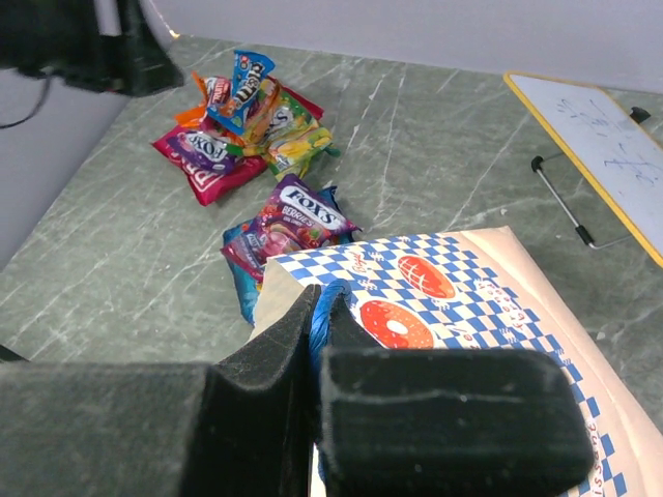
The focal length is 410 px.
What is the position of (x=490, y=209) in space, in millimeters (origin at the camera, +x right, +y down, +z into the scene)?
(211, -50, 567)

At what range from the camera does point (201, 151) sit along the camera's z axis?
664mm

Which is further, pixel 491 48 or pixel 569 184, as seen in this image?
pixel 491 48

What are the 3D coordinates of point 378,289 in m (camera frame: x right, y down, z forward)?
(0.025, 0.028, 0.257)

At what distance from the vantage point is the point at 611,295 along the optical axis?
0.49 meters

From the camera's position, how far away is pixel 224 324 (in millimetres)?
573

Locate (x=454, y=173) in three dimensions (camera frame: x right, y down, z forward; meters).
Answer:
(0.171, -0.107, 0.604)

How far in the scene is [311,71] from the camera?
0.76 metres

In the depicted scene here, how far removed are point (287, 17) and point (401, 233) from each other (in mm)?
478

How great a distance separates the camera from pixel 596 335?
0.47 m

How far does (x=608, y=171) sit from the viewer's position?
42.4 centimetres

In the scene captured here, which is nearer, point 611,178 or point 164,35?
point 611,178

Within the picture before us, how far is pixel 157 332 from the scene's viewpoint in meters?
0.59

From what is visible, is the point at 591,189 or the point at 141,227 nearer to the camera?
the point at 591,189

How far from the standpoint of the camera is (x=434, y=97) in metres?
0.68

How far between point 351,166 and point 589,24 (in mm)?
380

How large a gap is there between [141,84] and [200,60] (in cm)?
54.5

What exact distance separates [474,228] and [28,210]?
0.79 metres

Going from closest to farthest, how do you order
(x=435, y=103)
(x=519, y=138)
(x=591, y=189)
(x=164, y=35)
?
1. (x=591, y=189)
2. (x=519, y=138)
3. (x=435, y=103)
4. (x=164, y=35)

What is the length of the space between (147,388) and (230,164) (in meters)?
0.66

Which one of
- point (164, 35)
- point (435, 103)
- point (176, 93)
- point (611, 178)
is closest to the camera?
point (611, 178)

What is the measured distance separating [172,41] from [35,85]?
32.1 cm

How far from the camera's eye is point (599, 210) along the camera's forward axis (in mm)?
534
